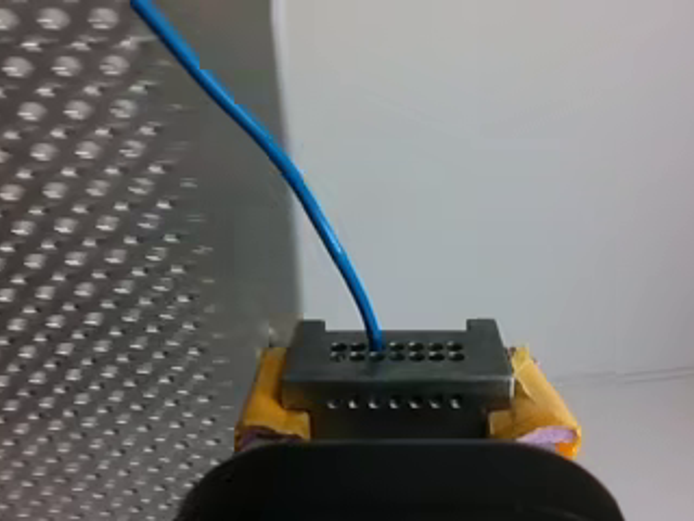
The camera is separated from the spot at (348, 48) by 96.2 centimeters.
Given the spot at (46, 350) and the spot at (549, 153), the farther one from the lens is the spot at (549, 153).
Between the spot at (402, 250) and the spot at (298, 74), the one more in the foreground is the spot at (298, 74).
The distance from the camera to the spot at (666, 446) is 126.2 centimeters.
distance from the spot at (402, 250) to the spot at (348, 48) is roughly 37.3 centimeters
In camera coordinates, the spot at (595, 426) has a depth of 130.8 centimeters.
